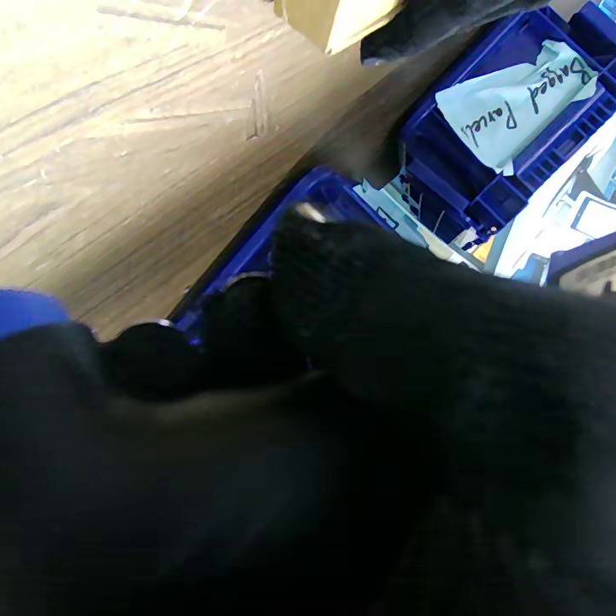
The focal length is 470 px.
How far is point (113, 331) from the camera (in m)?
0.32
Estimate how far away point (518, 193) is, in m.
0.42
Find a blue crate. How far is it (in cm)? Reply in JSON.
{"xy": [463, 198], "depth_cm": 42.6}
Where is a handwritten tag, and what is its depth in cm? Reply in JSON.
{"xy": [501, 105], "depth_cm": 42.8}
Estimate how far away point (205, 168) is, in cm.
24.7
